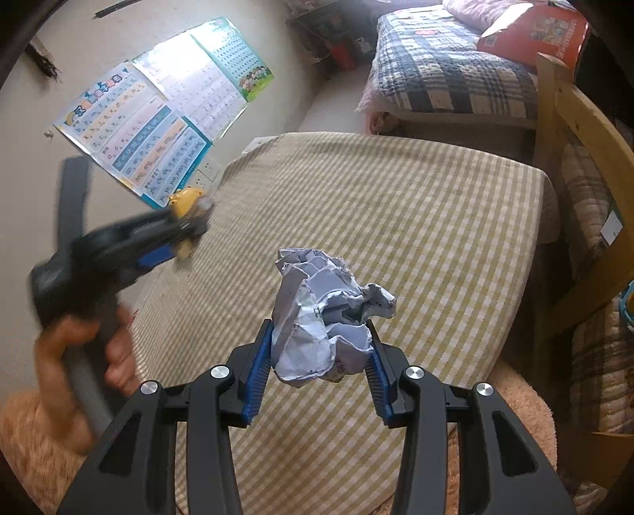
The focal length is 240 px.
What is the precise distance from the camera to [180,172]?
0.767 meters

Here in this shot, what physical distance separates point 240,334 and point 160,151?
0.824 metres

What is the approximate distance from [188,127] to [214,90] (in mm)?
278

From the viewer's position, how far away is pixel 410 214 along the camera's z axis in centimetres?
20.5

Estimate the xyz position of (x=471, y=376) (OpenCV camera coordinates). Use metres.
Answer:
(0.101, 0.071, 0.124)

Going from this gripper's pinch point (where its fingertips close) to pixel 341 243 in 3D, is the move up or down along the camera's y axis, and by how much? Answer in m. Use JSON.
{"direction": "up", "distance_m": 0.059}

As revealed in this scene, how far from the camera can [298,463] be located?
146 mm

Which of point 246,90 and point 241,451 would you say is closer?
point 241,451

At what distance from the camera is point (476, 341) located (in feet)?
0.436

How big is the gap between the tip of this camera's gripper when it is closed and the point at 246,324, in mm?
134

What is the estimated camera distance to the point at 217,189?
434mm

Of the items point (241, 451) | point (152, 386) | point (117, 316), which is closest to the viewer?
point (152, 386)

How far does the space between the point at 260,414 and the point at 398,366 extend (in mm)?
160

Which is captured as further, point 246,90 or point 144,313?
point 246,90

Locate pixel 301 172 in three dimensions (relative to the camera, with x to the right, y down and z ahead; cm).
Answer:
(-2.2, -13.0, 31.8)

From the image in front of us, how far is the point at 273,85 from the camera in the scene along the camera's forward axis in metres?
1.200

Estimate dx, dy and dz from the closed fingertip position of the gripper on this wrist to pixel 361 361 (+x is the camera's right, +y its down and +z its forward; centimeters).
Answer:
(1.7, 0.3, -3.4)

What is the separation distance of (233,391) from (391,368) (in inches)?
2.20

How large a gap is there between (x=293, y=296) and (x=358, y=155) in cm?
24.2

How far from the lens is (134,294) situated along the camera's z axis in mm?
623

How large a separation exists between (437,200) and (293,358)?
0.616 feet

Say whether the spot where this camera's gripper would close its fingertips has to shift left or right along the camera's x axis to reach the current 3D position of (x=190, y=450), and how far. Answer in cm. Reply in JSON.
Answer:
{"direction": "left", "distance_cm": 3.2}

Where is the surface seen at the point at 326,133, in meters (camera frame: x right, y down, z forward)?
(0.013, -0.205, 0.335)

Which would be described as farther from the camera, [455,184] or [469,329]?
[455,184]

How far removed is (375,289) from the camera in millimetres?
108

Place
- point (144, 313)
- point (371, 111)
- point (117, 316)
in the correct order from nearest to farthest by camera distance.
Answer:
point (117, 316) → point (371, 111) → point (144, 313)

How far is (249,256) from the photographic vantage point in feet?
0.943
